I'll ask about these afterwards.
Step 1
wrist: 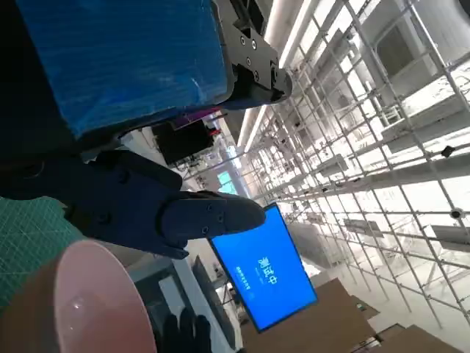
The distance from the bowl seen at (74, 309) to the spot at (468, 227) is 368 cm.
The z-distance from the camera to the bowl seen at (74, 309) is 32 cm.
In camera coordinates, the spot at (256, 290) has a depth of 128 cm.
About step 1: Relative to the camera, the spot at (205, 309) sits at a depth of 110 cm.
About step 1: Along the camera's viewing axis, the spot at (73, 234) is 49 cm out.
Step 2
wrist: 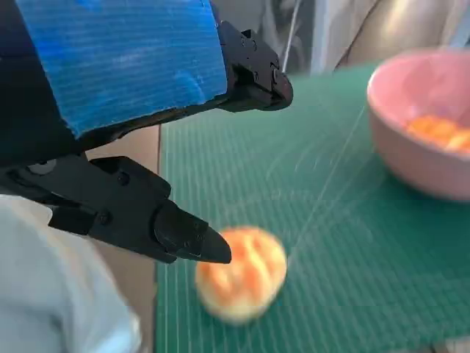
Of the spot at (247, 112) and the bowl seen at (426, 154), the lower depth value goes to the bowl seen at (426, 154).
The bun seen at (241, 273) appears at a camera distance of 21 cm.
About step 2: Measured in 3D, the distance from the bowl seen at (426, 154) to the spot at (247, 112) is 26 cm.
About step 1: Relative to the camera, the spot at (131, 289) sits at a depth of 36 cm.
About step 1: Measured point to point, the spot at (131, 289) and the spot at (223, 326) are 100 cm apart.
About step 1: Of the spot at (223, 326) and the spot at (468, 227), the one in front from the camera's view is the spot at (223, 326).
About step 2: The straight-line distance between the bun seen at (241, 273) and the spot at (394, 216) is 18 cm.
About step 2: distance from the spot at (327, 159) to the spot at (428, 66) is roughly 15 cm
